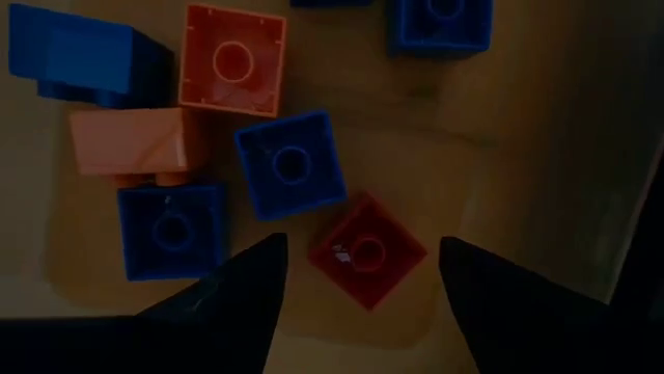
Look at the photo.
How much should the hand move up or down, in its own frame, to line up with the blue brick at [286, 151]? up: 28 mm
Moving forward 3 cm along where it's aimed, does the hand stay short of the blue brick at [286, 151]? no
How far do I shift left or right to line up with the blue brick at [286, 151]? left: 26 mm
